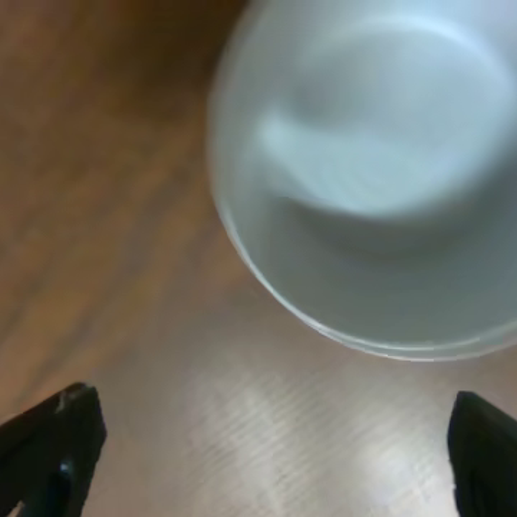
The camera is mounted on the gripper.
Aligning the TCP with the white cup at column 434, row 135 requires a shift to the right.
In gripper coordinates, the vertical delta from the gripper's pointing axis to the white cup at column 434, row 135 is 4.1 centimeters up.
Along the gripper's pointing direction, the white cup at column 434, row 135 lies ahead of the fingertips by 10.2 centimeters.
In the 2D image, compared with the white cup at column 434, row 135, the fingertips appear lower.
